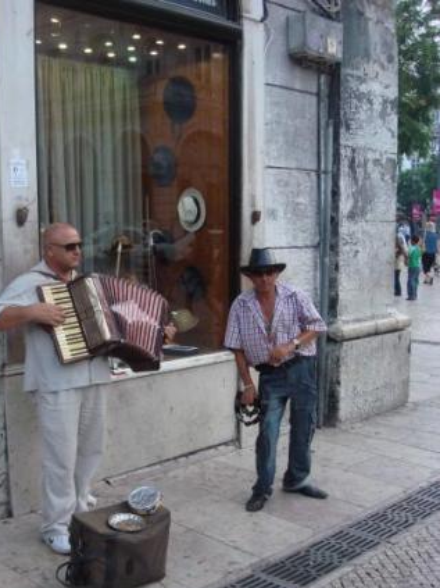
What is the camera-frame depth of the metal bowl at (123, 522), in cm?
392.9
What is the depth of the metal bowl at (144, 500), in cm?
403.5
